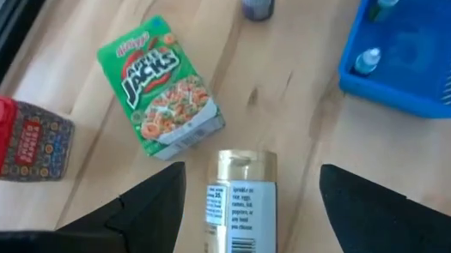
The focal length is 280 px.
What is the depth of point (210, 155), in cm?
27.2
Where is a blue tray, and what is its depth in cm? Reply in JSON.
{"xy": [435, 77], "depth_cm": 26.5}
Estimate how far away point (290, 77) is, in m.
0.281
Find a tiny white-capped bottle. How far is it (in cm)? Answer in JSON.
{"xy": [368, 59], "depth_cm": 23.3}
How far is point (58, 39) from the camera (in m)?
0.317
